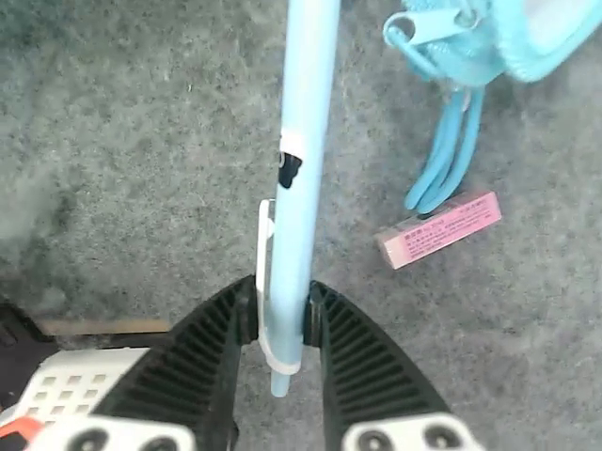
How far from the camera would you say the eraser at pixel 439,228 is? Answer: Approx. 20.4 cm
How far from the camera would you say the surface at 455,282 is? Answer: Approx. 22.7 cm
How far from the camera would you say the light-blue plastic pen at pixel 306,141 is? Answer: Approx. 10.0 cm
